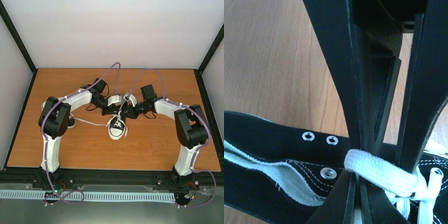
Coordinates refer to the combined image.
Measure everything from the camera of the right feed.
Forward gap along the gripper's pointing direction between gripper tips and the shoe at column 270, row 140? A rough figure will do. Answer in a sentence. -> The shoe at column 270, row 140 lies ahead of the gripper tips, along the gripper axis, by 30 mm.
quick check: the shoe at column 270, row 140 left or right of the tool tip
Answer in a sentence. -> To center on the shoe at column 270, row 140, the arm must translate left.
